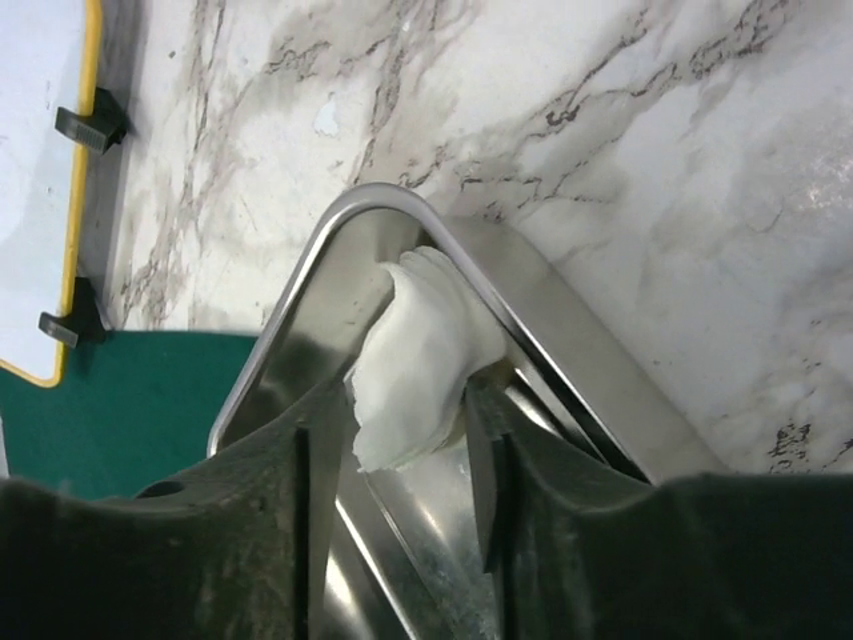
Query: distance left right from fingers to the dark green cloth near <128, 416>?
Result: left 20.6 cm
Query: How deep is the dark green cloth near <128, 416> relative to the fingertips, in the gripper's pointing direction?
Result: about 10.7 cm
